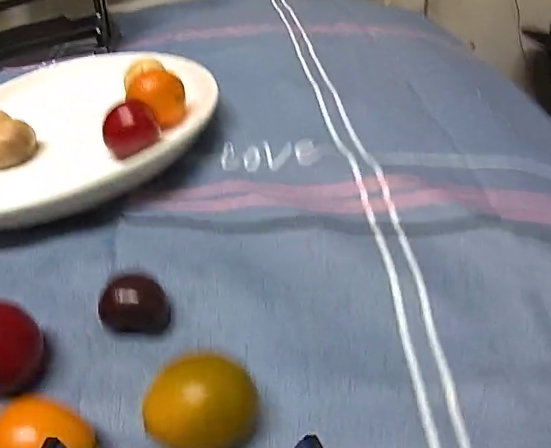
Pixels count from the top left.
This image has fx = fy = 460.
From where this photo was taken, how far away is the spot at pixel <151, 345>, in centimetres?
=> 19.3cm
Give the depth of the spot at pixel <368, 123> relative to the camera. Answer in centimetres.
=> 33.8cm
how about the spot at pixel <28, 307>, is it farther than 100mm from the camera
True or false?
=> true
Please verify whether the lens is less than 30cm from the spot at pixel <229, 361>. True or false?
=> true
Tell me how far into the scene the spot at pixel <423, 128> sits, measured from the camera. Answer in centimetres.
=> 33.5cm
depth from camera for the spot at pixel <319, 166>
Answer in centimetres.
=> 29.0cm
